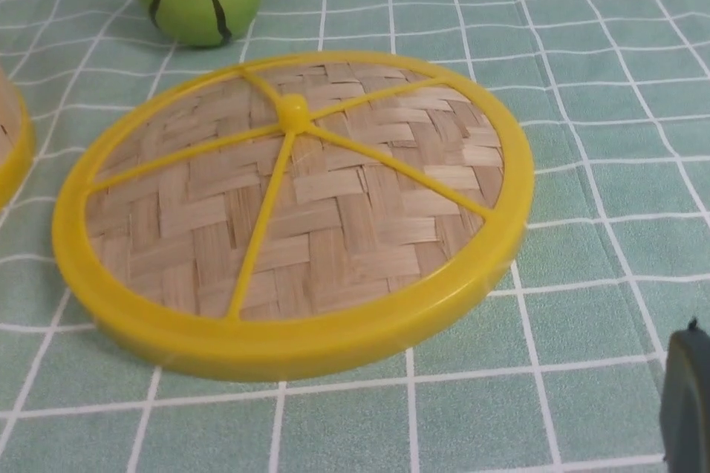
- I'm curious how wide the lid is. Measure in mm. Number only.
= 201
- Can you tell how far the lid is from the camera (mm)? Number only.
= 275
